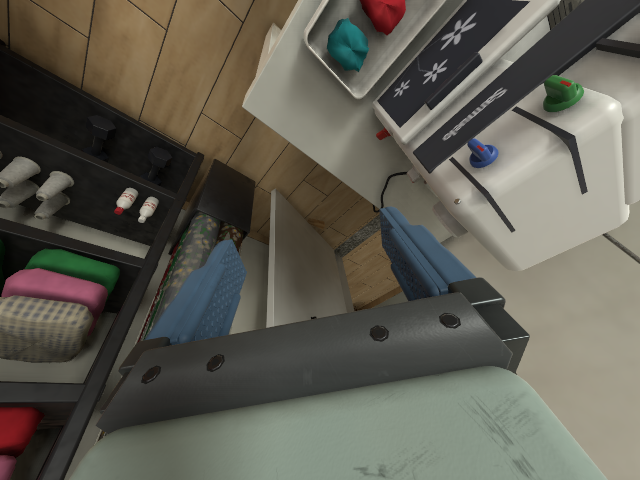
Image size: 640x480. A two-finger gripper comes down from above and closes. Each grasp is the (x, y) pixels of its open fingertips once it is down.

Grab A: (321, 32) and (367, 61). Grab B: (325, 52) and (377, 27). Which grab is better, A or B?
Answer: A

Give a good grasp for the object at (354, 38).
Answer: [[326, 21], [366, 66]]

